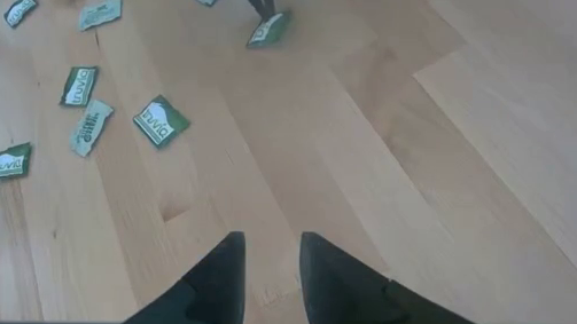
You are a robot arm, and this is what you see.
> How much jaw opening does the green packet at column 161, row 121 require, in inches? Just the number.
1.4
